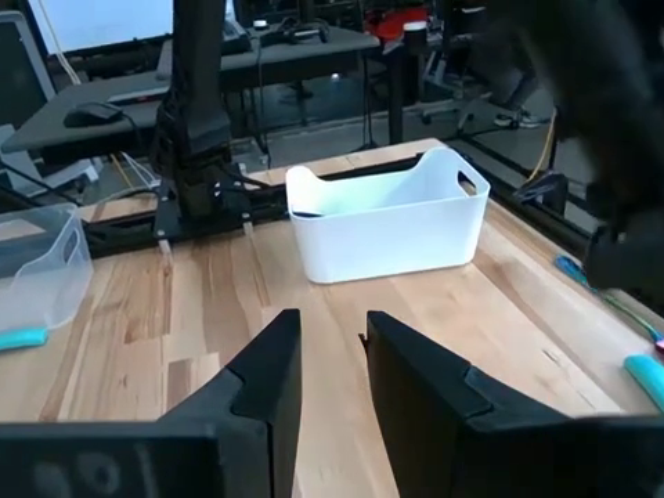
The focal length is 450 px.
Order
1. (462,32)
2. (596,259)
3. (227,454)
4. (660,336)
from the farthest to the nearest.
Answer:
(462,32) → (660,336) → (596,259) → (227,454)

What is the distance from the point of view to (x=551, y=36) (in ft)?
0.759

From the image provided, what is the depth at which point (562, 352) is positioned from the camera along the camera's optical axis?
0.362m

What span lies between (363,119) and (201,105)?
3167mm

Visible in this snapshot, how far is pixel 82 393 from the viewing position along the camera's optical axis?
35.8 centimetres

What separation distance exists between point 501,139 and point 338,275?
9.438 feet

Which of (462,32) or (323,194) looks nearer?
(323,194)

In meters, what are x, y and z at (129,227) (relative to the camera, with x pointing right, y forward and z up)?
(-0.273, 0.584, 0.029)

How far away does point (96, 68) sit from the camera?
8.190ft

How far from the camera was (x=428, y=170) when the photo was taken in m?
0.545

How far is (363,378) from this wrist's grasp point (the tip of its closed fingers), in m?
0.259

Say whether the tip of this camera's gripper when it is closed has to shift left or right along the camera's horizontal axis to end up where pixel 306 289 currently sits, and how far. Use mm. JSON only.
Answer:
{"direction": "left", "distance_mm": 29}

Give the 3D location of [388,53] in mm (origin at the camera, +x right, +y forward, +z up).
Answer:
(268, 2202, 953)

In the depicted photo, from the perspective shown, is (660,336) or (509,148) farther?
(509,148)

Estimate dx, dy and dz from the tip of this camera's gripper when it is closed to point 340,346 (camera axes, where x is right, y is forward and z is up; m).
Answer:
(0.005, 0.276, -0.065)

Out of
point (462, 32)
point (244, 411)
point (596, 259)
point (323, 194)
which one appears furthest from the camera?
point (462, 32)

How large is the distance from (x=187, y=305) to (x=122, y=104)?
2.180 ft

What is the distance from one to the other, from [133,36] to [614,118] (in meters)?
2.888

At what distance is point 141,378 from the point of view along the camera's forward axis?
1.212ft

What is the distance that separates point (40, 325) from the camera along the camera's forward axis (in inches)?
16.67

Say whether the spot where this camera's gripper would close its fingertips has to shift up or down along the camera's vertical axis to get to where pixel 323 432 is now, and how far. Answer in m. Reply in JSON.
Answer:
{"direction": "down", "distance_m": 0.110}

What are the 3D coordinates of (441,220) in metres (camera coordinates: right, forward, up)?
(0.103, 0.435, 0.027)

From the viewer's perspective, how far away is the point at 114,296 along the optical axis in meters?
0.473

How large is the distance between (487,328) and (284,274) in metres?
0.210

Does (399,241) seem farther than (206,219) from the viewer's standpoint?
No

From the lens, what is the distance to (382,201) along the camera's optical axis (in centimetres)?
55.2

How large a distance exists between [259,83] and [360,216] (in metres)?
0.592
